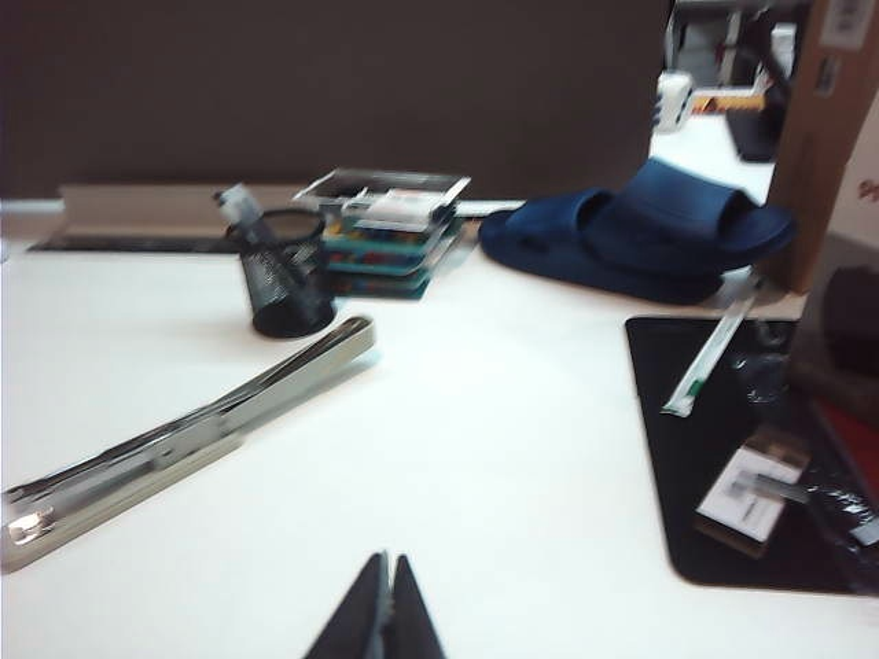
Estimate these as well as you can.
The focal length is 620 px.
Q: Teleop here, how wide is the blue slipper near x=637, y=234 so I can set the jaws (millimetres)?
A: 94 mm
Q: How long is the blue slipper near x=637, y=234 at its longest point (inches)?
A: 5.6 in
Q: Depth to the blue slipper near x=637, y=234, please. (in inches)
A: 23.4 in
